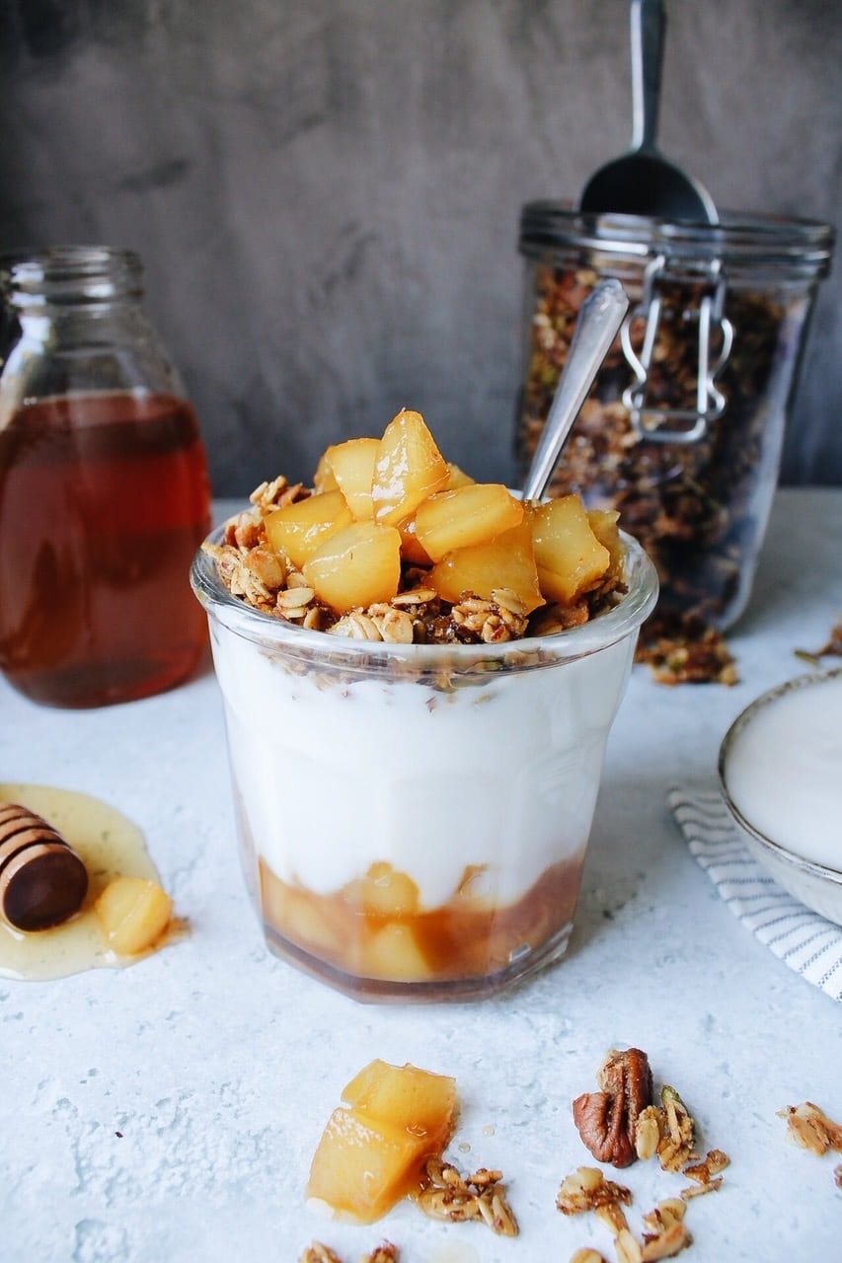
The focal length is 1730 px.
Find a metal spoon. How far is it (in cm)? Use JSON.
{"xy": [575, 378], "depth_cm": 39.9}
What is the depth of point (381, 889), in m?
0.359
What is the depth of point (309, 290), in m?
0.632
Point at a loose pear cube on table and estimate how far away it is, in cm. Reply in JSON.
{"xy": [381, 1140], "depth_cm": 32.9}
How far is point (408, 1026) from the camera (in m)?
0.367
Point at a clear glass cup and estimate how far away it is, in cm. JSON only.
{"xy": [419, 792], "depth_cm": 34.7}
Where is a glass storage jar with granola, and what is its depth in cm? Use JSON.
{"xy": [675, 387], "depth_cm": 48.7}
